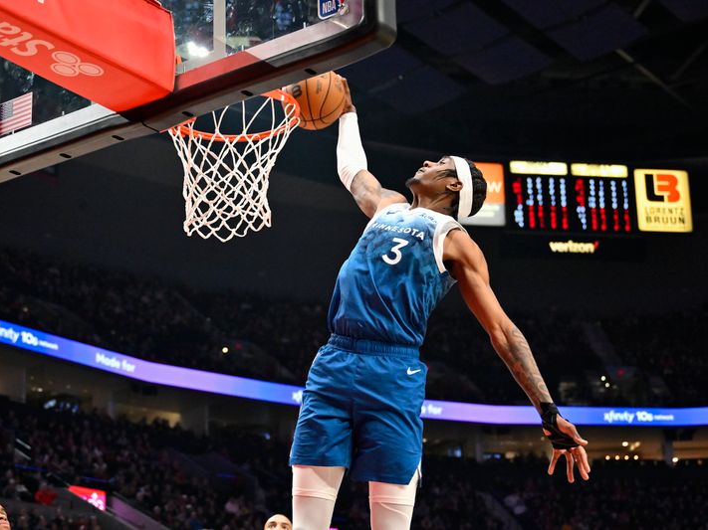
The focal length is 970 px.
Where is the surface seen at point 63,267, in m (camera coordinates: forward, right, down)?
(19.88, -5.96, 0.06)

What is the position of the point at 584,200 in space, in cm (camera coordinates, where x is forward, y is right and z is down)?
(1723, 411, -116)

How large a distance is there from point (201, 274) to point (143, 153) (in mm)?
3226

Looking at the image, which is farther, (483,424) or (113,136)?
(483,424)

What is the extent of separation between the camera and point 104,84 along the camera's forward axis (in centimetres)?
383

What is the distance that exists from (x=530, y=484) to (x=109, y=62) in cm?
2005

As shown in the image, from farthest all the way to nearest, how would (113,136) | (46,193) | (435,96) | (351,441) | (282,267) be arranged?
1. (282,267)
2. (46,193)
3. (435,96)
4. (113,136)
5. (351,441)

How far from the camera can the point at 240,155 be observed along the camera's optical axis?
18.6 ft

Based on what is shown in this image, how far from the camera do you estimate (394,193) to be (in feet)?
12.8

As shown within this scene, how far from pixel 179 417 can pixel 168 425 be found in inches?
54.2

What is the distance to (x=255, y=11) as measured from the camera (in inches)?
148

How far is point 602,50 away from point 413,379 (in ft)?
42.4

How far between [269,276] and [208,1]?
793 inches

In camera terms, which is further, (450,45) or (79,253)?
(79,253)

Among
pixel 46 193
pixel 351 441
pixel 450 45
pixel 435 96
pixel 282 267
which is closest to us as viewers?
pixel 351 441

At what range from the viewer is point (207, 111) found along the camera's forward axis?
3.86 meters

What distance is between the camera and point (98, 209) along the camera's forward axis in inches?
839

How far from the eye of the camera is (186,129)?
219 inches

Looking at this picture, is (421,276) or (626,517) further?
(626,517)

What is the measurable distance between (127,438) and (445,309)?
10276 millimetres

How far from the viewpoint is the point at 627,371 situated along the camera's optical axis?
24139mm

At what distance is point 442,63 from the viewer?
67.3ft

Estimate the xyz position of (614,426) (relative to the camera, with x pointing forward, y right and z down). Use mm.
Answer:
(23987, 6498, 4018)
